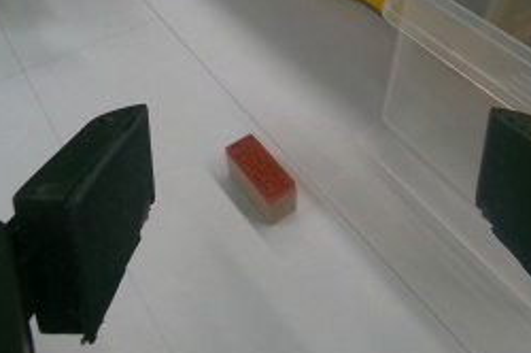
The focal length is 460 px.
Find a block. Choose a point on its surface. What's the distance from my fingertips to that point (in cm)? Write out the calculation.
Where the fingertips would meet: at (309, 139), depth ≈ 11.2 cm
Block: at (260, 177), depth ≈ 20.1 cm
Ahead = object depth - fingertip depth = 20.1 - 11.2 = 8.9 cm
Right of the fingertips ≈ -1.4 cm
Down from the fingertips ≈ 2.2 cm
Straight-line distance = √(ahead² + right² + down²) = √(8.9² + (-1.4)² + 2.2²) = 9.3 cm
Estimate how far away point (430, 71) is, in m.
0.176
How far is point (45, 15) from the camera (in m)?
0.317
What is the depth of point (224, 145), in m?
0.243
